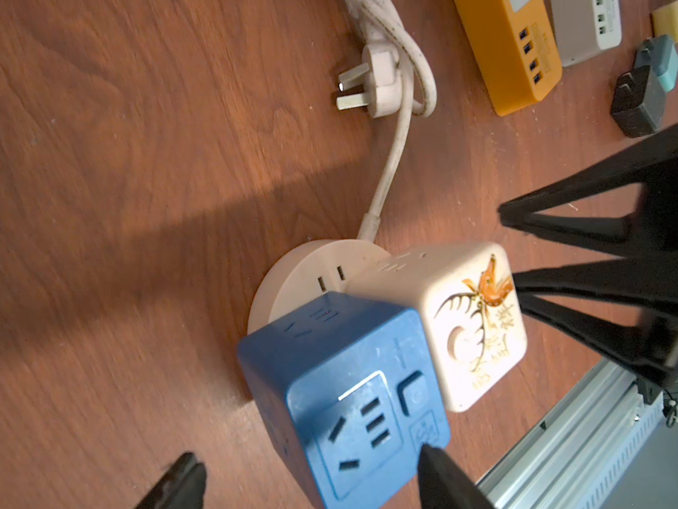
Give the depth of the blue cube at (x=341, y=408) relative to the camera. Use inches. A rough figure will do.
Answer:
4 in from the camera.
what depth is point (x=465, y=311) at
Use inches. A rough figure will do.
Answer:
5 in.
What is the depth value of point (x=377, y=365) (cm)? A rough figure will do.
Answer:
Point (x=377, y=365) sits about 12 cm away.
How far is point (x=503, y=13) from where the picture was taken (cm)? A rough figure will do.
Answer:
It's 24 cm away.
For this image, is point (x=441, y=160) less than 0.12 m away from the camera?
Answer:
no
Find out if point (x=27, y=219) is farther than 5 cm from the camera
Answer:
yes
